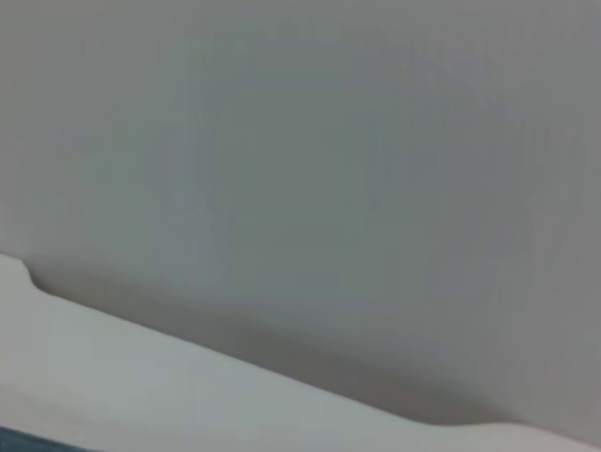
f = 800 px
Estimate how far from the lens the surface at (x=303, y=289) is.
Looking through the camera, the surface at (x=303, y=289) is about 477mm away.
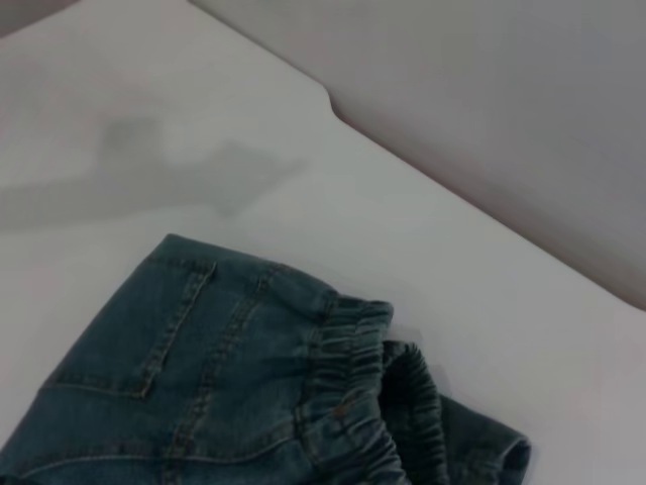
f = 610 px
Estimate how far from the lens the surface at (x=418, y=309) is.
Looking through the camera, the surface at (x=418, y=309) is about 430mm away.
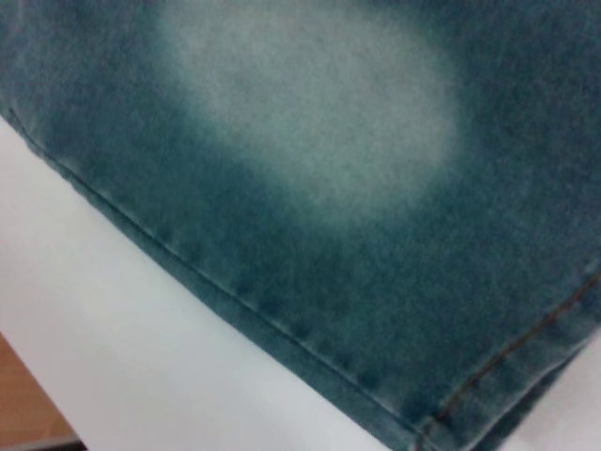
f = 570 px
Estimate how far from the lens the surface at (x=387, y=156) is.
Looking through the camera, the surface at (x=387, y=156) is about 241mm away.
